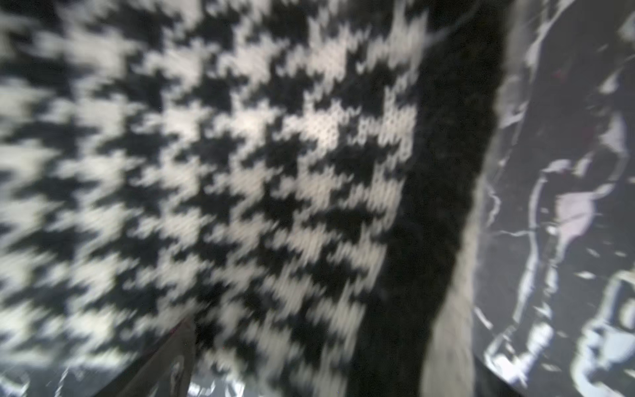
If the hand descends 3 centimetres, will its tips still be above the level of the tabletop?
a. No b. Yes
a. No
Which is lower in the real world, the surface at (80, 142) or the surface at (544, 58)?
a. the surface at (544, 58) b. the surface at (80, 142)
a. the surface at (544, 58)
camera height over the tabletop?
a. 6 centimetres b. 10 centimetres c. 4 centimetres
b. 10 centimetres
